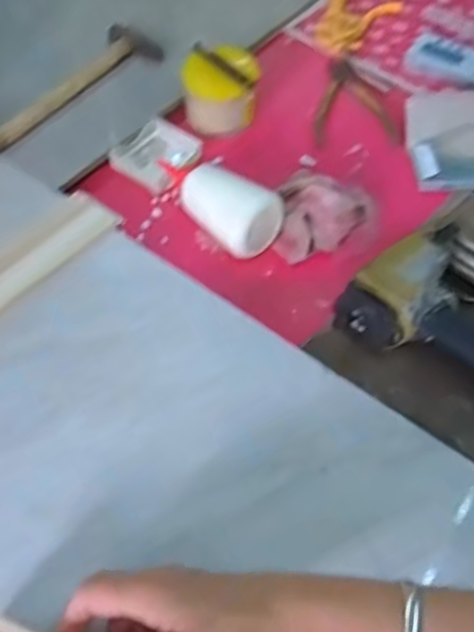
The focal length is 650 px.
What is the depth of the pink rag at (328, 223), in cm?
62.5
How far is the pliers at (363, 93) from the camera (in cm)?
74.7
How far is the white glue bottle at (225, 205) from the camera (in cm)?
63.6
